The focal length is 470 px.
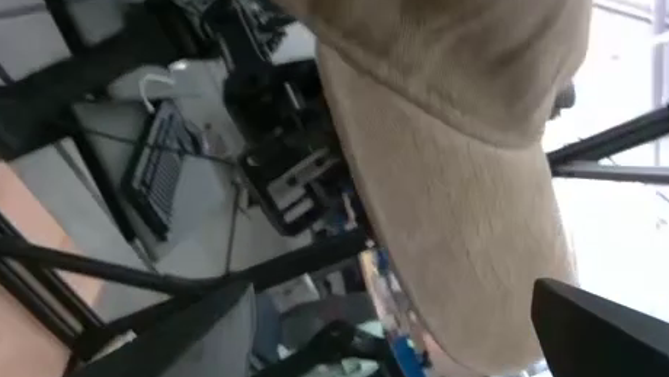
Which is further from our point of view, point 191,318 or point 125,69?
point 125,69

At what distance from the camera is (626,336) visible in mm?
73

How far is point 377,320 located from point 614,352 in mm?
2835

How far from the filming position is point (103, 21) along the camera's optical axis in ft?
3.165

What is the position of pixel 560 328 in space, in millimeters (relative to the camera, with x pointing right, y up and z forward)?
(46, -28, 92)

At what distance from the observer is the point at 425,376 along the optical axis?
3.954 metres

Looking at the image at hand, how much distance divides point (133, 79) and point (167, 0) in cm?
57.4

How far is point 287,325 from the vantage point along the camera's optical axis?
2.813 metres

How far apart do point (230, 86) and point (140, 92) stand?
758 mm

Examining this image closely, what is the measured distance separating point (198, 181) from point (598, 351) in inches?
52.09

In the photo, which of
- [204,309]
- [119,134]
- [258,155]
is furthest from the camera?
[119,134]

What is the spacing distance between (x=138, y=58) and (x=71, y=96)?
3.98 inches

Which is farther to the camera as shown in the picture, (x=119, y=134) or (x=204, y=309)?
(x=119, y=134)

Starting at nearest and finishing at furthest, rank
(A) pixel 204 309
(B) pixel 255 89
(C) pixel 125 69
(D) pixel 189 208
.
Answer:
(A) pixel 204 309 → (B) pixel 255 89 → (C) pixel 125 69 → (D) pixel 189 208

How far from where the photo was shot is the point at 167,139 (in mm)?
1194

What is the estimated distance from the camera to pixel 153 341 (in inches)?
2.97

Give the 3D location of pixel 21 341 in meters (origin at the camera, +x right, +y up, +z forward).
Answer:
(-0.441, -0.215, 0.658)

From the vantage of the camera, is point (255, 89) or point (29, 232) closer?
point (255, 89)

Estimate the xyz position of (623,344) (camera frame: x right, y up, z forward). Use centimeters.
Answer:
(4.7, -2.5, 7.4)

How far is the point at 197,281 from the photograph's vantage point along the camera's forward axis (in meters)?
0.731

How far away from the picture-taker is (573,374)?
0.289 feet

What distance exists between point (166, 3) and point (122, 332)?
1.634ft

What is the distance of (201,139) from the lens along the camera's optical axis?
57.46 inches
